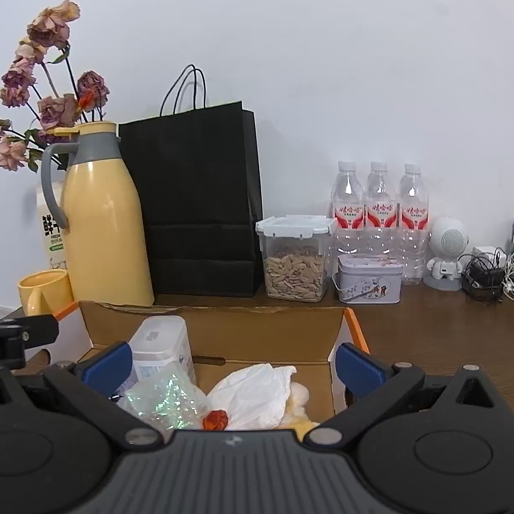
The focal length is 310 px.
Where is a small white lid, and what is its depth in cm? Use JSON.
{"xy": [291, 226], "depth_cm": 47.5}
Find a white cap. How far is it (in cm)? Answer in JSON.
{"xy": [345, 167], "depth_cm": 52.6}
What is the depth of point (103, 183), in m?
0.430
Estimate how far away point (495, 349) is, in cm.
29.8
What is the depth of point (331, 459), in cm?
4.8
